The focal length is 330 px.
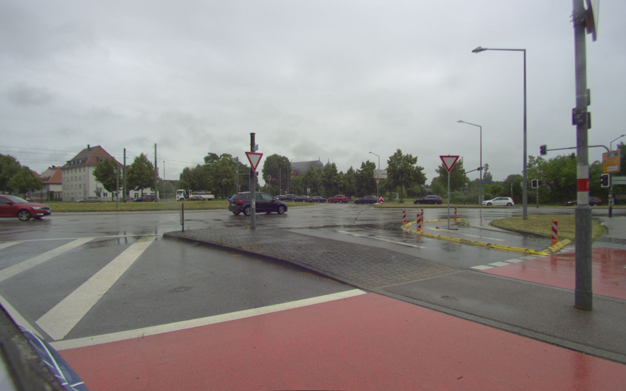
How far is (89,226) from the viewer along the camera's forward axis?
1593 centimetres

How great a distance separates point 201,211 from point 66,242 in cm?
1634

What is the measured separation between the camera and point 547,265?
9488 mm

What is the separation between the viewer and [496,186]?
196 feet

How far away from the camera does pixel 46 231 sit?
1384cm

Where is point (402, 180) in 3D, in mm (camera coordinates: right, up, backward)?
(17437, 2556, -60053)

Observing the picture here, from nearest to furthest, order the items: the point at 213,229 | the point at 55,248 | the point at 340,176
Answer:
the point at 55,248
the point at 213,229
the point at 340,176

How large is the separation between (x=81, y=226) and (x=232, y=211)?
792 cm

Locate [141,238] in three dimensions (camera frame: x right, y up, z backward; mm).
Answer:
(-5765, -1498, -11227)

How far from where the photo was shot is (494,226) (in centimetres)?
1527

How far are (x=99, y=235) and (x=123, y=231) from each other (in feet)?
4.02

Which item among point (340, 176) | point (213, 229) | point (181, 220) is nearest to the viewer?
point (181, 220)

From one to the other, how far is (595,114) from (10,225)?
2244cm

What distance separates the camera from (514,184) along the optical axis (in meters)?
56.2

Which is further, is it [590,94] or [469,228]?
[469,228]

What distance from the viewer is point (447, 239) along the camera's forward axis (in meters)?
10.6

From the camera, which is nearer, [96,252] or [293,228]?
[96,252]

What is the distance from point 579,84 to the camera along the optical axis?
3.87 metres

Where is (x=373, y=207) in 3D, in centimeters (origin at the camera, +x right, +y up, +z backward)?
(860, -169, -4270)

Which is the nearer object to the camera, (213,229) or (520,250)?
(520,250)

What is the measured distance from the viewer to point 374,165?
7183 cm

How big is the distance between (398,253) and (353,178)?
55353mm

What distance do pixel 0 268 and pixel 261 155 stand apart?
26.7 ft
